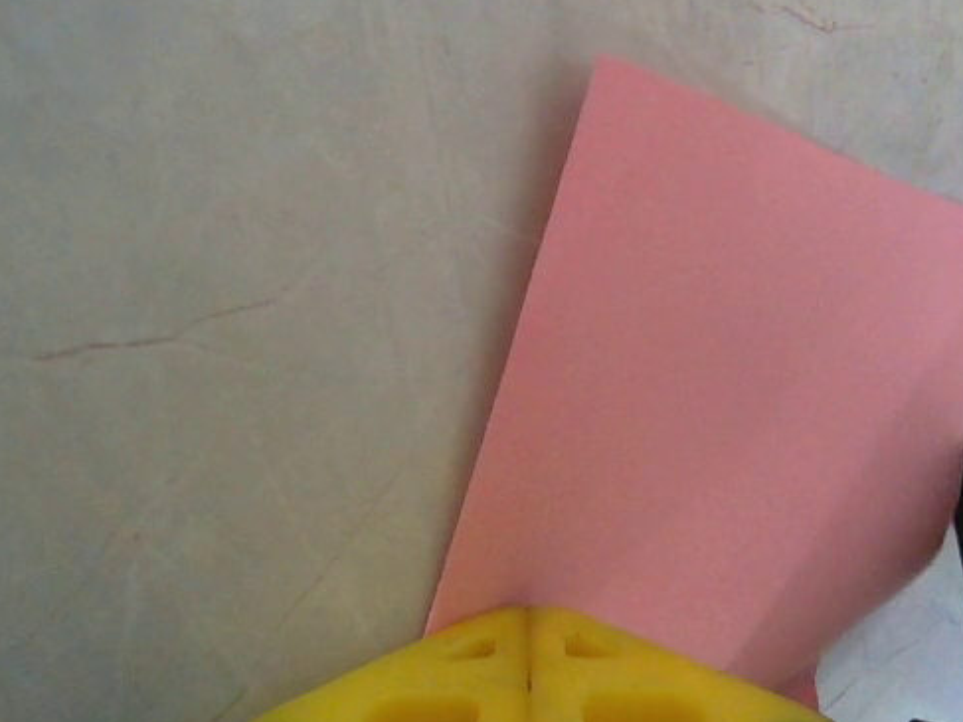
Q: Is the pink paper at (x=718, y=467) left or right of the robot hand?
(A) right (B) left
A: A
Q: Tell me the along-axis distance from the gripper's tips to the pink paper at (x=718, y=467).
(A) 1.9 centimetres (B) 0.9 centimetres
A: A
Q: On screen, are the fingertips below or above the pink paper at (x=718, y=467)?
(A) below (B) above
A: A
